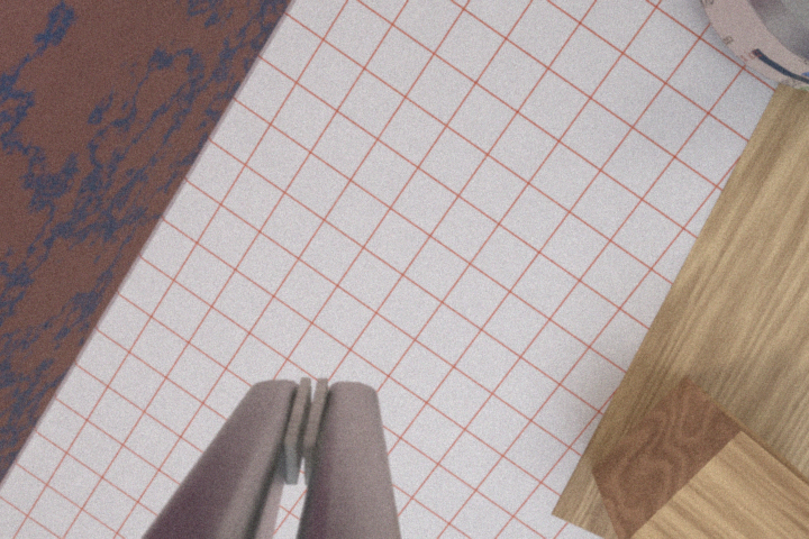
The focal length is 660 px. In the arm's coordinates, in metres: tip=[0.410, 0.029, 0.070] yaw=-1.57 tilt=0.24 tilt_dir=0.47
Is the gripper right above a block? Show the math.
Block: pixel (709, 480)
Spot straight below the gripper: (404, 258)
Gap right in the picture: about 0.084 m
Gap up in the picture: about -0.047 m
Picture right, in the arm's axes = (cos(yaw), sin(yaw)) = (cos(-1.57), sin(-1.57)) = (0.001, -1.000)
Picture up, in the arm's axes = (-sin(yaw), cos(yaw)) = (1.000, 0.001)
Move = gap right * picture right + gap up * picture up = 0.084 * (0.001, -1.000) + (-0.047) * (1.000, 0.001) = (-0.047, -0.084) m
Goal = tip + move = (0.410, 0.029) + (-0.047, -0.084) = (0.363, -0.055) m
Distance to move = sqrt((-0.047)^2 + (-0.084)^2) = 0.096 m
Lined up (within 0.02 m)? 0.096 >= 0.02, so no
